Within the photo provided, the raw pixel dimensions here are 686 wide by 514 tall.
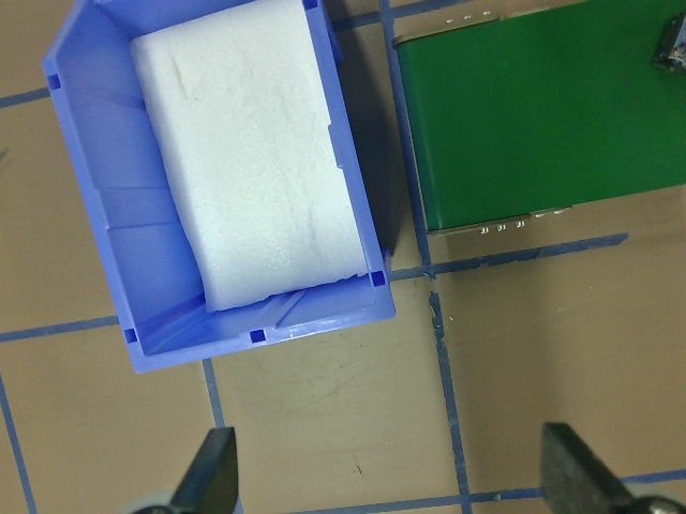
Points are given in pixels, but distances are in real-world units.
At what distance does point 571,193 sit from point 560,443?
29.6 centimetres

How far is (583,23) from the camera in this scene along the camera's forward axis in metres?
0.372

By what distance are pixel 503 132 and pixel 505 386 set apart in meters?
0.246

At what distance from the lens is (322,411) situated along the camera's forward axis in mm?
508

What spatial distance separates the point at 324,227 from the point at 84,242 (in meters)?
0.258

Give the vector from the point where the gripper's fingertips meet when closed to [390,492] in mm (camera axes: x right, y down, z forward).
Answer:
(34, 183, 352)

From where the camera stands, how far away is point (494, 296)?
475mm

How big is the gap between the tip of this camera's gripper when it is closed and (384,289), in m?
0.185

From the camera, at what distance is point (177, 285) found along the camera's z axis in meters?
0.436

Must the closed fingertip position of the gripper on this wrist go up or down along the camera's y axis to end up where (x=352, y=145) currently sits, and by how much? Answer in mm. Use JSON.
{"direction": "up", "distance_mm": 133}

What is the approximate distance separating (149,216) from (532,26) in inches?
13.36

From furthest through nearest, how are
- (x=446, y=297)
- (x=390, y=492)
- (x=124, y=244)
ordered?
(x=390, y=492)
(x=446, y=297)
(x=124, y=244)

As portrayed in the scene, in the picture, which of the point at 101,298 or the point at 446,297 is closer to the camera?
the point at 446,297

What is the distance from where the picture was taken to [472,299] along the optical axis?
47.8 cm

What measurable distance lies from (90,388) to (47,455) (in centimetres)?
9.9

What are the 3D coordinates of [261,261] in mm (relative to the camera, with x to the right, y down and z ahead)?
(-78, 3, 455)

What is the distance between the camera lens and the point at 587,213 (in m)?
0.457

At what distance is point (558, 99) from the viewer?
38.0 cm

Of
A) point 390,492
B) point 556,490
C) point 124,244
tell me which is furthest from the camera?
point 390,492

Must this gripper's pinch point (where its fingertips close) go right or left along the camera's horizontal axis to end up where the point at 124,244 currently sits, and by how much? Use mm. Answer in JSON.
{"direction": "left", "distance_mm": 180}

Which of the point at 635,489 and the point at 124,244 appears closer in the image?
the point at 124,244

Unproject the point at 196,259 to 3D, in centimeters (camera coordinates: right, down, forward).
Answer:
(-13.8, 0.1, 46.1)

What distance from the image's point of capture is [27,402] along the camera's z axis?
1.778 feet

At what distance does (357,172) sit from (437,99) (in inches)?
4.23

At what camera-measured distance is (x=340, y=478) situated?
516 millimetres

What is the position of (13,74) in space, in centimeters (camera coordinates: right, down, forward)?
(-33.3, -18.5, 49.5)

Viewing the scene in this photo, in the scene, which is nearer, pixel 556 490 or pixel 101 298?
pixel 556 490
